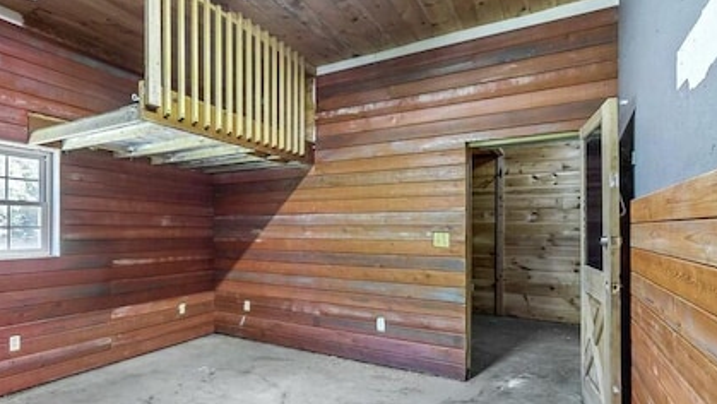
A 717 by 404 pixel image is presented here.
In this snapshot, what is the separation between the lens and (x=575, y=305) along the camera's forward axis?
6.25 metres

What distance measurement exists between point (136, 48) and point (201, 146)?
1.20 metres

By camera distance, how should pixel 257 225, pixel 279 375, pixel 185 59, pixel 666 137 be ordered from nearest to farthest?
pixel 666 137 → pixel 185 59 → pixel 279 375 → pixel 257 225

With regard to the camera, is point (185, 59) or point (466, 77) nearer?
point (185, 59)

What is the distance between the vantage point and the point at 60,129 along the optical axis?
9.86 feet

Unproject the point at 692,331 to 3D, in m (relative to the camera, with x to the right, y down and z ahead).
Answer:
(0.97, 0.39, 1.48)

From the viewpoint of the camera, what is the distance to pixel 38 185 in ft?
11.0

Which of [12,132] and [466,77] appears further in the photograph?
[466,77]

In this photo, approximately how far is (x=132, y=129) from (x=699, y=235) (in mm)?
2924

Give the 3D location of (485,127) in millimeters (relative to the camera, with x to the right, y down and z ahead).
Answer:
(1003, -608, 3927)

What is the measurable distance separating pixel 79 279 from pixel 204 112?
1998 millimetres

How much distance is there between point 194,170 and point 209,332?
6.40ft

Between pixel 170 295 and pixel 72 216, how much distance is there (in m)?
1.41

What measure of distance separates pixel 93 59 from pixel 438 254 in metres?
3.60

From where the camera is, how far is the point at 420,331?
402 cm

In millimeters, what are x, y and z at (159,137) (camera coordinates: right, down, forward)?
(-1527, -490, 3164)

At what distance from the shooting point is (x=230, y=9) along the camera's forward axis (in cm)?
336

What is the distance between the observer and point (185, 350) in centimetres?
431

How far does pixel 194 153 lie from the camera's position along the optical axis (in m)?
3.78

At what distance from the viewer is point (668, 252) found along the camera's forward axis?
69.0 inches

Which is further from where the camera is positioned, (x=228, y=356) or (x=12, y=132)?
(x=228, y=356)

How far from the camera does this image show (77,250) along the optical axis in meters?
3.54

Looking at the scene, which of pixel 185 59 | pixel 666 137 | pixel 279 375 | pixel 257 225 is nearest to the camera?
pixel 666 137
